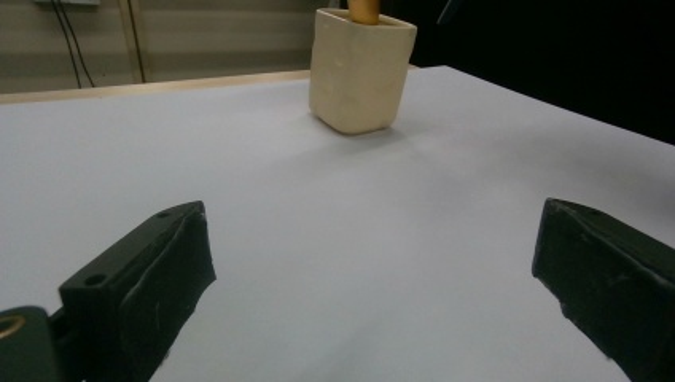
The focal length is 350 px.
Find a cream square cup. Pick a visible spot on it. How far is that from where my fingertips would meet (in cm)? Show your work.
Where the fingertips would meet: at (367, 214), depth ≈ 11.4 cm
Cream square cup: at (362, 53), depth ≈ 31.0 cm
Ahead = object depth − fingertip depth = 31.0 − 11.4 = 19.6 cm
Right of the fingertips ≈ 1.2 cm
Down from the fingertips ≈ -13.2 cm
Straight-line distance = √(ahead² + right² + down²) = √(19.6² + 1.2² + (-13.2)²) = 23.7 cm
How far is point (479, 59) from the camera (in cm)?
97.5
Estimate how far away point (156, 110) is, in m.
0.354
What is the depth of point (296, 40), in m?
1.709
